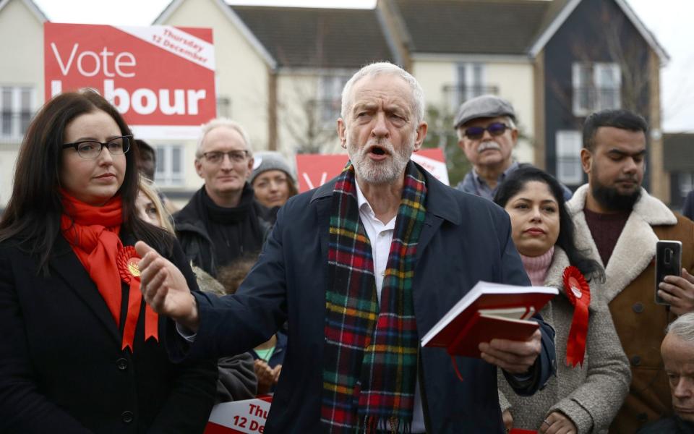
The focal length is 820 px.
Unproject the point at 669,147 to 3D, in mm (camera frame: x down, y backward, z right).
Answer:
(-3871, -46125, 18058)

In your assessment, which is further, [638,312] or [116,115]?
[638,312]

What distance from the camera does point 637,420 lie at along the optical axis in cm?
419

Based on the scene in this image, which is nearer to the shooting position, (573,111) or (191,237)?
(191,237)

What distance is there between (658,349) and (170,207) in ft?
13.9

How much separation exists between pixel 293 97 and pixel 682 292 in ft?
87.9

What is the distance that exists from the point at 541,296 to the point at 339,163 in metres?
3.75

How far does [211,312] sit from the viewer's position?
2904 millimetres

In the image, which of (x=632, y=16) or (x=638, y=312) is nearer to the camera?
(x=638, y=312)

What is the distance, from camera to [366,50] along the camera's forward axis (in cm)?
3341

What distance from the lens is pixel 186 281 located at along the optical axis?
10.5 ft

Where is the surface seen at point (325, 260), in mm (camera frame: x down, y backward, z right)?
(164, -3137, -81)

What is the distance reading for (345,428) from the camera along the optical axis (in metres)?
2.99

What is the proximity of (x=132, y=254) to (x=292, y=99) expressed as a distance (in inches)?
1064

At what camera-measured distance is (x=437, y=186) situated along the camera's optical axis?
3.33 m

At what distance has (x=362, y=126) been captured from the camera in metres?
3.31

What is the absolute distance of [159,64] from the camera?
636 cm

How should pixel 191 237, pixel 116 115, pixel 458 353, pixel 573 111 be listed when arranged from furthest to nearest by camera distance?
pixel 573 111
pixel 191 237
pixel 116 115
pixel 458 353

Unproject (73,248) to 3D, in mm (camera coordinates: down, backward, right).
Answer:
(126, -3295, -1096)

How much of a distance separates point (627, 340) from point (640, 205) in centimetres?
80

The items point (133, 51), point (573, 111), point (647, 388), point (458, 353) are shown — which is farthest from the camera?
point (573, 111)

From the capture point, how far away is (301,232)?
3.21 metres

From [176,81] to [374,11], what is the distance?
31.6m
